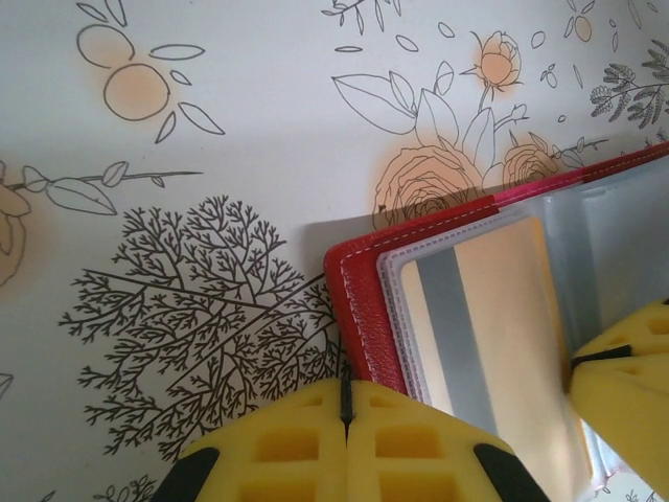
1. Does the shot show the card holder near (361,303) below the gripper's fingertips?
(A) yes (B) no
B
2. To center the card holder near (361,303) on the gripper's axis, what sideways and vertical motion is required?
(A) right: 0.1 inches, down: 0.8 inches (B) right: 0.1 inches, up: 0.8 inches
B
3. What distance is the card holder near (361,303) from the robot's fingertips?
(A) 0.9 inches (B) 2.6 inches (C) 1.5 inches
A
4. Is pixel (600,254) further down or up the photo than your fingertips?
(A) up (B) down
A
